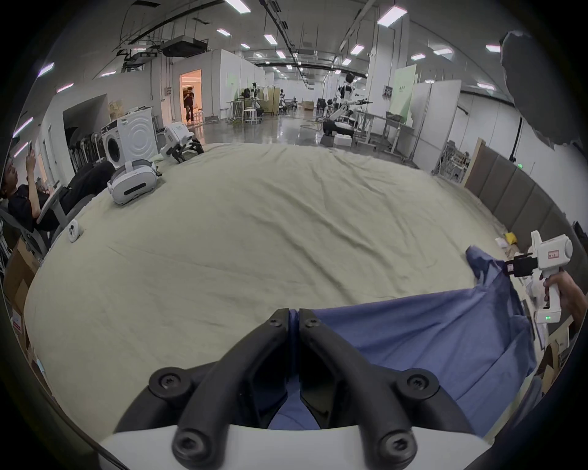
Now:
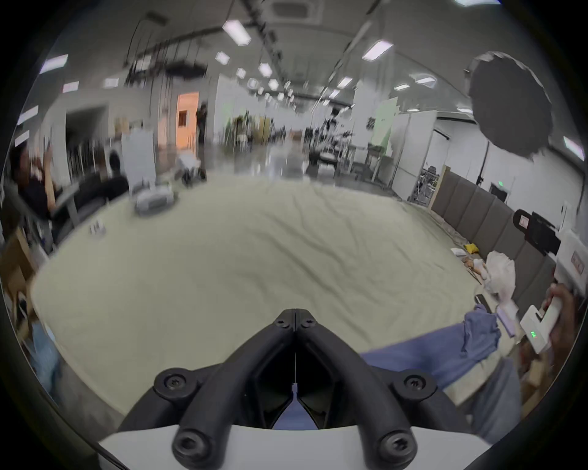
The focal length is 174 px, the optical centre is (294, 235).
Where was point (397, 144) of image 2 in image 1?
[418, 114]
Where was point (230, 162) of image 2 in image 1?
[240, 137]
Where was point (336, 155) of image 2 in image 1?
[352, 125]
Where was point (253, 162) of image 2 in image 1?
[264, 136]
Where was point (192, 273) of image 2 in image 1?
[157, 293]
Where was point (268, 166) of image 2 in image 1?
[280, 138]
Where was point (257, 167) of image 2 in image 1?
[269, 141]
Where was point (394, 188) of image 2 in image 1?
[415, 160]
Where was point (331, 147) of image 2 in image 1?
[346, 117]
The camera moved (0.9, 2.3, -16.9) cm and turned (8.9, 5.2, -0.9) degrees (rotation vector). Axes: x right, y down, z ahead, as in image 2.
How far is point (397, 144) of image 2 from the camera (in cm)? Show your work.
Same point in image 1: (418, 114)
Lens distortion: too large to triangulate
Depth by eye ≈ 298.3 cm
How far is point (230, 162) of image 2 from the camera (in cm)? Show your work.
Same point in image 1: (240, 137)
Lens distortion: too large to triangulate
Depth by eye ≈ 353.7 cm
